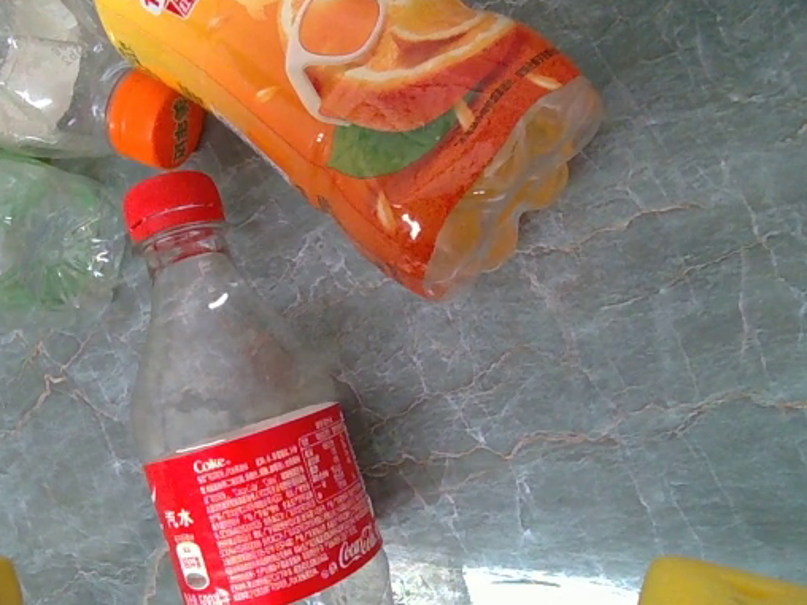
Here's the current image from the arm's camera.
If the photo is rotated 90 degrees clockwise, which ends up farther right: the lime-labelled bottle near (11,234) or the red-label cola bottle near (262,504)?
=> the lime-labelled bottle
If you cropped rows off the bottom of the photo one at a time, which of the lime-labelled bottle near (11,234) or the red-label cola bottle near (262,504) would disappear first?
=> the red-label cola bottle
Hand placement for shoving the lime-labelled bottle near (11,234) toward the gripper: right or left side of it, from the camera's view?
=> left
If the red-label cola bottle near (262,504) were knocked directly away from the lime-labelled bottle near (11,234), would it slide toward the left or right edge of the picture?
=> right
